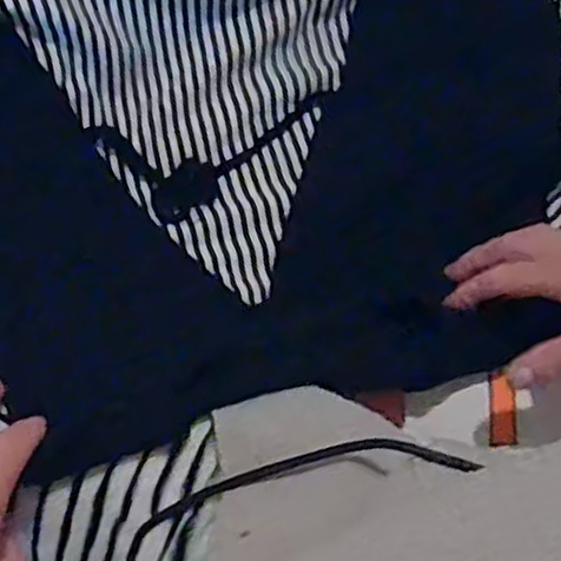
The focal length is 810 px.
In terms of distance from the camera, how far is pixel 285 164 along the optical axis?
1.848ft

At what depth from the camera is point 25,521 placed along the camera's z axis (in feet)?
1.37

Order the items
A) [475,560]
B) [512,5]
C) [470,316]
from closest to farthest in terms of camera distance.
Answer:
1. [475,560]
2. [470,316]
3. [512,5]

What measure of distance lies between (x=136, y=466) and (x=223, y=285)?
150mm

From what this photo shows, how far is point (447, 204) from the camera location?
58.1 centimetres

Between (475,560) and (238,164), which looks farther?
(238,164)

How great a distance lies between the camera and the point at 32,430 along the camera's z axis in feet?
1.32

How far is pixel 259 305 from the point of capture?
53.2cm

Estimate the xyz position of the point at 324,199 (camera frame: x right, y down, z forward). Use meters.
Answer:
(0.028, -0.055, 0.562)

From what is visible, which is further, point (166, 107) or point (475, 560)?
point (166, 107)

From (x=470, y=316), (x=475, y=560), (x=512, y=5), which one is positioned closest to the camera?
(x=475, y=560)

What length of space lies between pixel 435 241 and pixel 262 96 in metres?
0.15

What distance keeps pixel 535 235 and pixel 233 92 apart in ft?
0.72

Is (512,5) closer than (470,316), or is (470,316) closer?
(470,316)

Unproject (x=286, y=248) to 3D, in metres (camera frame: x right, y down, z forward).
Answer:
(0.002, -0.022, 0.547)

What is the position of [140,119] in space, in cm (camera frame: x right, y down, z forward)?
(-9.7, -11.1, 54.7)

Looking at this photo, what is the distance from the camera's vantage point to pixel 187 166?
0.55 m

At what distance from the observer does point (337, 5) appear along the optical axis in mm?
581

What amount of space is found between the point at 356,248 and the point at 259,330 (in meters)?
0.09

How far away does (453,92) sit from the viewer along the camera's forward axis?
0.59 metres

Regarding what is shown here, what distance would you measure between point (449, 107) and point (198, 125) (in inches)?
6.98

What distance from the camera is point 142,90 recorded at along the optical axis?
55.0 cm

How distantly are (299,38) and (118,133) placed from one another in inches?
5.71
